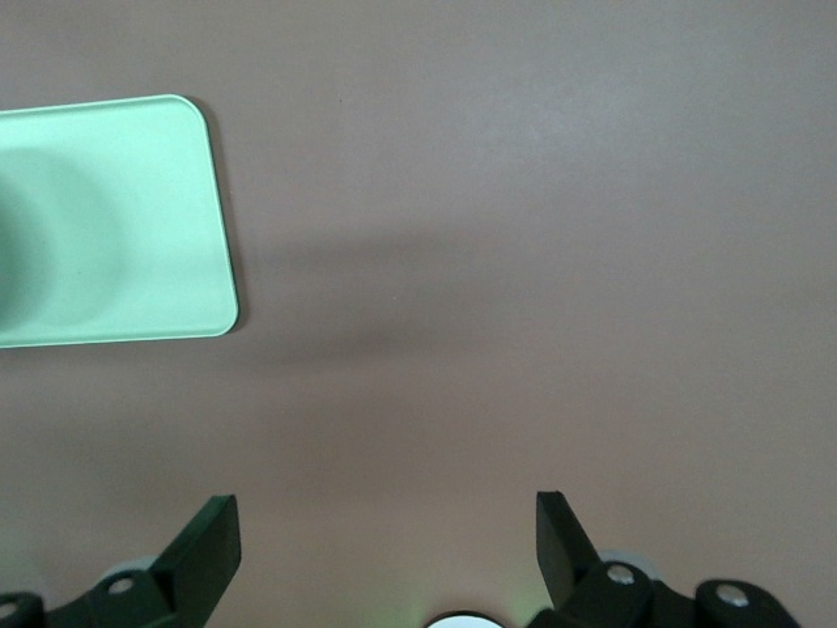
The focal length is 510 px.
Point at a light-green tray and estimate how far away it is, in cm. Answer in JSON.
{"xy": [114, 254], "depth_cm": 58.4}
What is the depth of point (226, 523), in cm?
13.9
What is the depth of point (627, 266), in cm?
54.2
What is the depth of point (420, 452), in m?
0.625
